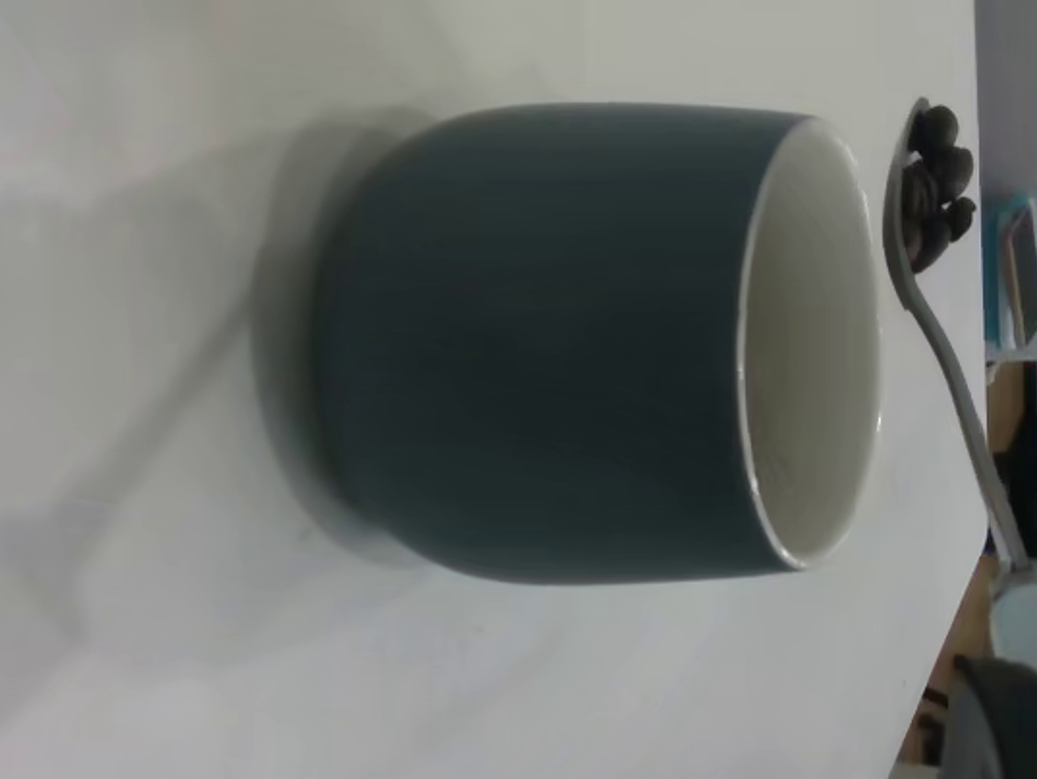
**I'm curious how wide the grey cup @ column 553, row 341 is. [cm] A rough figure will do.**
12 cm

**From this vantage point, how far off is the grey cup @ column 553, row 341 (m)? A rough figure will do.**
0.19 m

